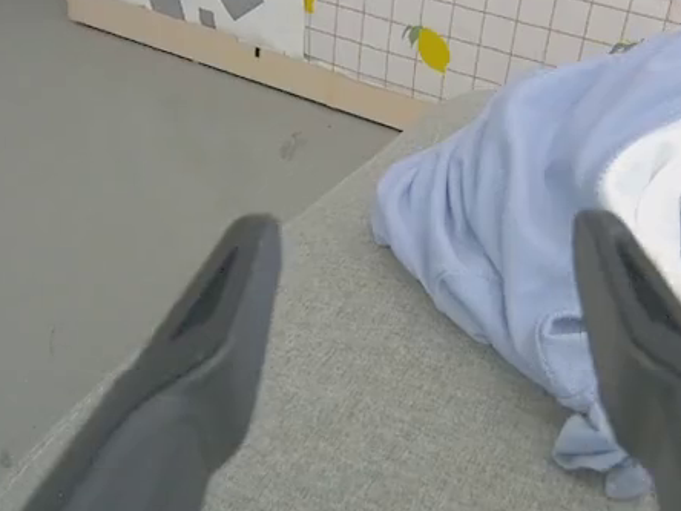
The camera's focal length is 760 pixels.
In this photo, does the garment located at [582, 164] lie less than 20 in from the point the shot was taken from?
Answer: yes
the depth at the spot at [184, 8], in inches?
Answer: The depth is 49.8 in.
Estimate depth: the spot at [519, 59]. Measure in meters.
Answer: 1.003 m from the camera.
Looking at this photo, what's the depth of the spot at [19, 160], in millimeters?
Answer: That's 1060 mm.
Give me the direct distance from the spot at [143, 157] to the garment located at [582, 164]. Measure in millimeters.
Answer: About 891 mm.
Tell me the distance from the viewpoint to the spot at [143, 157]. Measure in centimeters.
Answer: Somewhere near 107.9 cm.
